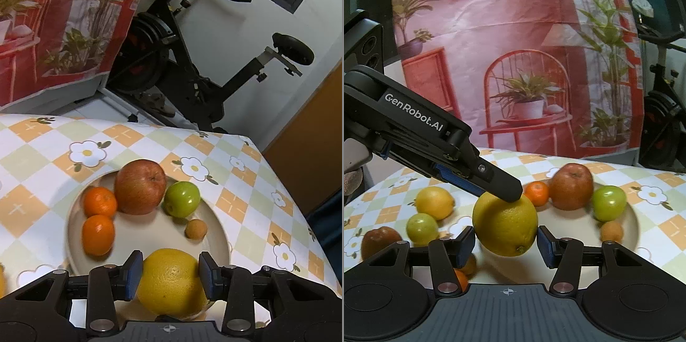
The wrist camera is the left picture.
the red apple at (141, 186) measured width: 6 centimetres
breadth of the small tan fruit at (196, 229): 3 centimetres
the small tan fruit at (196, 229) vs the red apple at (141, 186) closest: The red apple
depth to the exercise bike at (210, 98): 105 centimetres
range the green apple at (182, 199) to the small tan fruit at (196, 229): 4 centimetres
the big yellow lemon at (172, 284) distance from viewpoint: 15 centimetres
